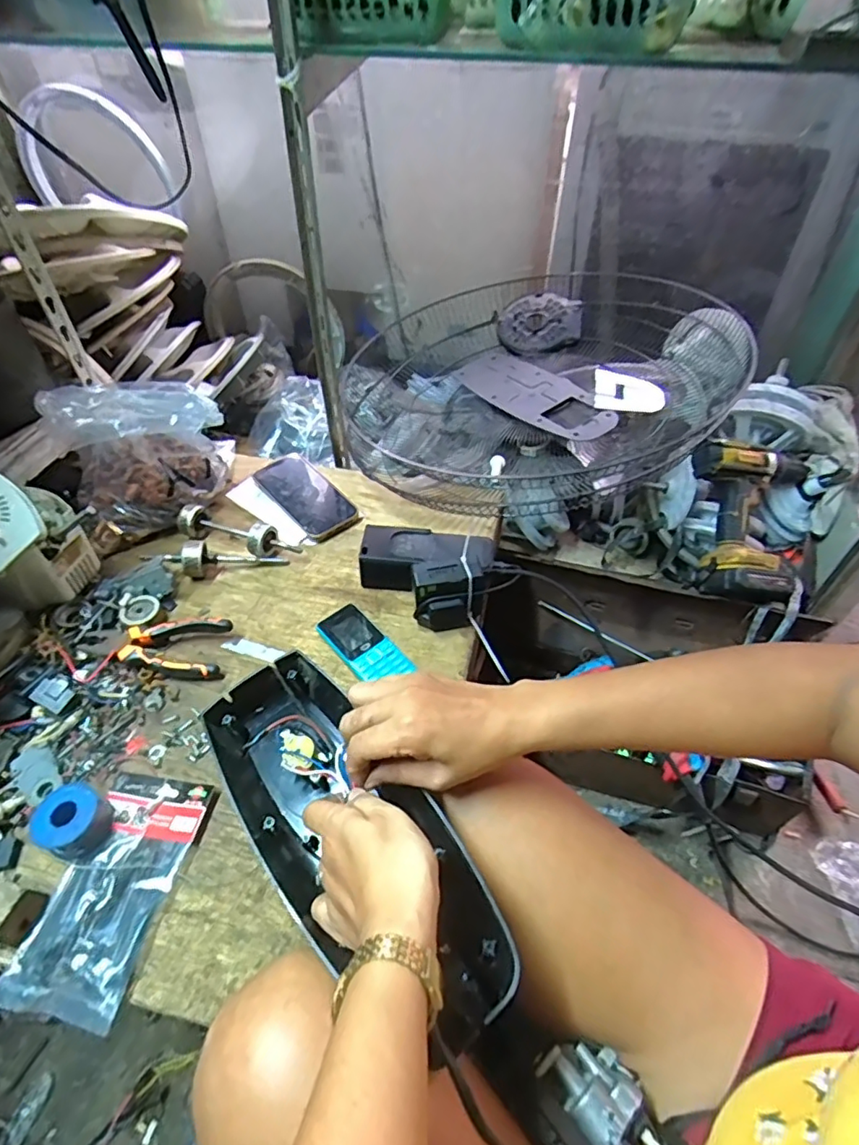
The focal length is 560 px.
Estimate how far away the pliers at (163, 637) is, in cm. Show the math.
Edges: (103, 661), (232, 623)
True size across the line of sight: about 14.8 cm
Apparent size = sqrt((232 - 103)^2 + (661 - 623)^2) = 134 px
Distance from the camera = focal length * true size / apparent size = 560 * 14.8 / 134 = 61.9 cm
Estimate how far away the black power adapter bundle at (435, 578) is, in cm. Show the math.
Edges: (360, 578), (492, 578)
True size across the line of sight: about 15.5 cm
Apparent size = 492 - 360 = 132 px
Distance from the camera = focal length * true size / apparent size = 560 * 15.5 / 132 = 65.8 cm
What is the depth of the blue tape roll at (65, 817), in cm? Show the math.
Edges: (98, 793), (42, 850)
True size across the line of sight: about 7.0 cm
Apparent size = sqrt((98 - 42)^2 + (850 - 793)^2) = 80 px
Distance from the camera = focal length * true size / apparent size = 560 * 7.0 / 80 = 49.0 cm
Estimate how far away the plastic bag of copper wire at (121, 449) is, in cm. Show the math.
Edges: (40, 415), (221, 415)
True size across the line of sight: about 22.9 cm
Apparent size = 221 - 40 = 181 px
Distance from the camera = focal length * true size / apparent size = 560 * 22.9 / 181 = 70.9 cm
